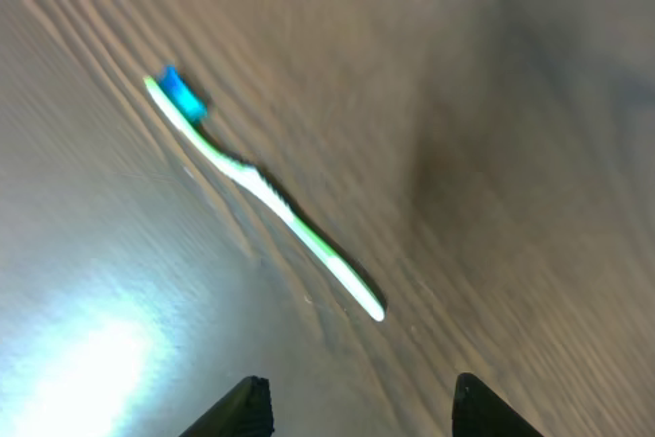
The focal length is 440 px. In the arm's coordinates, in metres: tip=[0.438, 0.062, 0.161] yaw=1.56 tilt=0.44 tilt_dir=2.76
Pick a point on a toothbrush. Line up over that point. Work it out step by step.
Toothbrush: at (275, 202)
Spot straight below the gripper: (301, 286)
Offset right in the picture ≈ -0.017 m
Offset up in the picture ≈ 0.049 m
Picture right, in the arm's axes = (cos(yaw), sin(yaw)) = (cos(1.56), sin(1.56)) = (0.011, 1.000)
Picture up, in the arm's axes = (-sin(yaw), cos(yaw)) = (-1.000, 0.011)
Move = offset right × picture right + offset up × picture up = -0.017 × (0.011, 1.000) + 0.049 × (-1.000, 0.011) = (-0.049, -0.016) m
Goal = tip + move = (0.438, 0.062) + (-0.049, -0.016) = (0.389, 0.046) m
Distance to move = √((-0.049)² + (-0.016)²) = 0.052 m
Lined up before moving (within 0.02 m)? 0.052 ≥ 0.02, so no
